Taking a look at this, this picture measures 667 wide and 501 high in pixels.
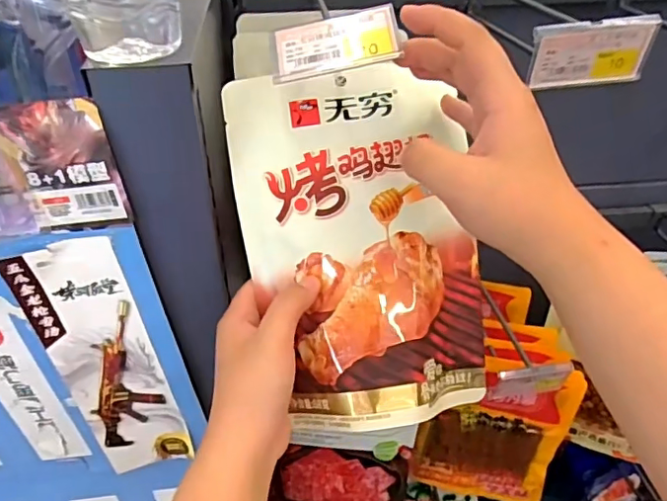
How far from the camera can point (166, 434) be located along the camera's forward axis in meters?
0.51

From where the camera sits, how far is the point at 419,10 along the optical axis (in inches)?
11.56

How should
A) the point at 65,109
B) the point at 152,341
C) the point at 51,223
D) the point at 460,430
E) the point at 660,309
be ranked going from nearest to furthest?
1. the point at 660,309
2. the point at 65,109
3. the point at 51,223
4. the point at 152,341
5. the point at 460,430

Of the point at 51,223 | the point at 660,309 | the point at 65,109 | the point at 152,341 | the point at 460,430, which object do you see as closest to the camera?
the point at 660,309

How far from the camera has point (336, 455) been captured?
651 mm

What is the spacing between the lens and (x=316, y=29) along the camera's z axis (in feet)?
1.13

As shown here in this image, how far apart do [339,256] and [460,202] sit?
0.12 m

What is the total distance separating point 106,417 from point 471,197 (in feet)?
1.25

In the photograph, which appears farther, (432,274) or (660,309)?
(432,274)

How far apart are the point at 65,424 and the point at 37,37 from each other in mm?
326

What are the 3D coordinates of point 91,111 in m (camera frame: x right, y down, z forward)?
(-0.147, -0.084, 0.334)

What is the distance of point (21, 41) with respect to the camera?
384mm

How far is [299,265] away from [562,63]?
226 mm

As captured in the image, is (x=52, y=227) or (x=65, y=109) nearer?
(x=65, y=109)

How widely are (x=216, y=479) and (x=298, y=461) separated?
391mm

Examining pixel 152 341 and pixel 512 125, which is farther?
pixel 152 341

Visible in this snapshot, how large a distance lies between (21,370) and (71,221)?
163 mm

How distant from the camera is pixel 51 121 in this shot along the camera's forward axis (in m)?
0.34

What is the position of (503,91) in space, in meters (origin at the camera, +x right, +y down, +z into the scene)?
(0.084, -0.078, 0.273)

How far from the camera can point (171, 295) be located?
1.365 ft

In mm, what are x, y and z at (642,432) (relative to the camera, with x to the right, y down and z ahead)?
(151, 89, 269)

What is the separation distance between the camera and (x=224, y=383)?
0.34 m

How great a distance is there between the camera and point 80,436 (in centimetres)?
50.1
